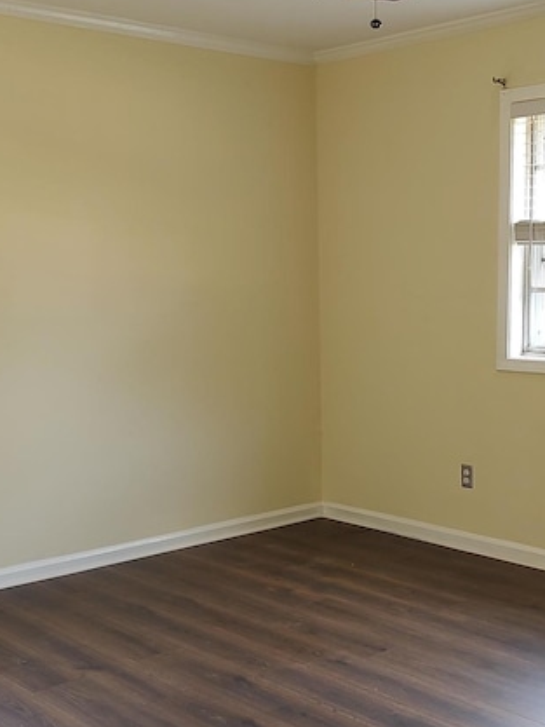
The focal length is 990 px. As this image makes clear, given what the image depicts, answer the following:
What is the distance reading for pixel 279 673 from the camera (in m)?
3.55

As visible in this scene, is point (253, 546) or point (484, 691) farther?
point (253, 546)

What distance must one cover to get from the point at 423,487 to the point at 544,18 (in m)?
2.35

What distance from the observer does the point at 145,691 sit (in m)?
3.43

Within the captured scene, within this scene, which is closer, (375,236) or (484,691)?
(484,691)

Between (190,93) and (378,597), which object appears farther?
(190,93)

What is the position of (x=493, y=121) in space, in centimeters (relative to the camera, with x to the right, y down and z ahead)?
(106, -114, 478)

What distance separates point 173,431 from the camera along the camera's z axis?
519cm

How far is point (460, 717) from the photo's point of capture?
3.13 m

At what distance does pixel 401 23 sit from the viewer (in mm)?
4884

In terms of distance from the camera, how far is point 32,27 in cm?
462

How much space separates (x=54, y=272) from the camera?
4.75 meters

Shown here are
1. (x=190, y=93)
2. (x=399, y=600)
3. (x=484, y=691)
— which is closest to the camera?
(x=484, y=691)

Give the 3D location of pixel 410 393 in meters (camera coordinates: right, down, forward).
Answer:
(0.74, 0.16, 5.31)

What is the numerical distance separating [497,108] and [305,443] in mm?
2144

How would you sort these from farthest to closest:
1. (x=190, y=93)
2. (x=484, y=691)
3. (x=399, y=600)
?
(x=190, y=93) → (x=399, y=600) → (x=484, y=691)

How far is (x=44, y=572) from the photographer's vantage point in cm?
476

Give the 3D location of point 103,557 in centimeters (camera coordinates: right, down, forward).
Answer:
(-84, 97, 496)

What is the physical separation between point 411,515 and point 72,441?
6.07 feet

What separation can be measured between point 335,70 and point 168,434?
220 centimetres

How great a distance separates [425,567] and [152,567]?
136 cm

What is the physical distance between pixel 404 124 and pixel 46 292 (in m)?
2.01

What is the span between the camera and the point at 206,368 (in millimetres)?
5309
